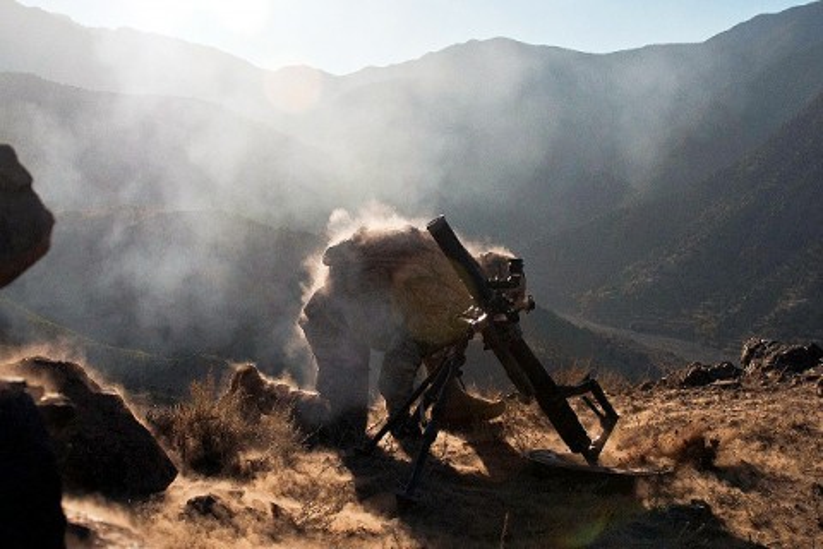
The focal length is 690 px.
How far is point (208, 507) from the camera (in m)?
3.619
